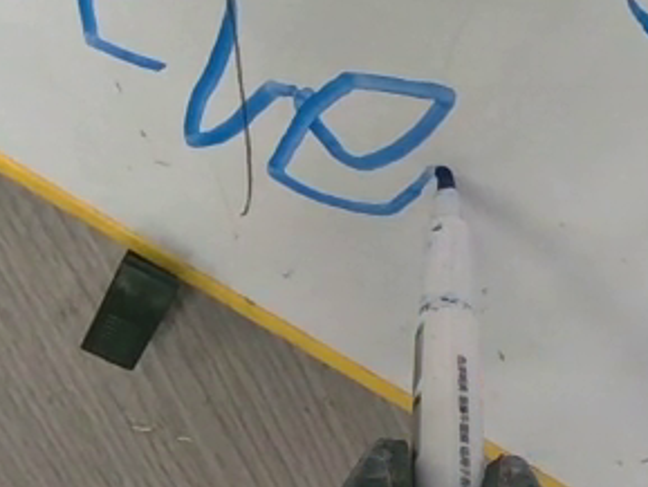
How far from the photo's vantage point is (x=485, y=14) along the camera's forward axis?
148mm

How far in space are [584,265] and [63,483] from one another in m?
0.150

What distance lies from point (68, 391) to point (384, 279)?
0.313 ft

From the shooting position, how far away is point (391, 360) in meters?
0.226

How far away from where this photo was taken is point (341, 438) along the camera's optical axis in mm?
258

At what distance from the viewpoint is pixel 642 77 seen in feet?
0.472

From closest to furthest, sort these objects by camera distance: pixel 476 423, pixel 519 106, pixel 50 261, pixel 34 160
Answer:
pixel 476 423 < pixel 519 106 < pixel 34 160 < pixel 50 261

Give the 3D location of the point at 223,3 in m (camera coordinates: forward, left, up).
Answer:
(0.168, 0.016, 0.039)

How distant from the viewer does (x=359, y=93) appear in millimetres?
170

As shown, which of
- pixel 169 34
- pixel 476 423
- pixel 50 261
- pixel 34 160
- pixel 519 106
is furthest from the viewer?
pixel 50 261

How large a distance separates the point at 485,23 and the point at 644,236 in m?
0.047

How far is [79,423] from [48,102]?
8.9 centimetres

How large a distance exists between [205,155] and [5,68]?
0.134 feet

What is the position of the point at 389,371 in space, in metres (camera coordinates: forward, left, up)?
(0.229, -0.016, -0.030)

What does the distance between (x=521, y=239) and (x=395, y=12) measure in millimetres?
49

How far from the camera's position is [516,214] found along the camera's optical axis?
0.574ft

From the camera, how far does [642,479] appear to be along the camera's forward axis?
22.0 cm

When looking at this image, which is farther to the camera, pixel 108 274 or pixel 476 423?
pixel 108 274

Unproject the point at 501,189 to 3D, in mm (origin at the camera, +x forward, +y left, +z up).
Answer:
(172, -32, 10)

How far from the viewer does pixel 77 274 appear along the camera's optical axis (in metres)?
0.251

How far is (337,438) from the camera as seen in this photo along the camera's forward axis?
258 millimetres

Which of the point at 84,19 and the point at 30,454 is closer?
the point at 84,19
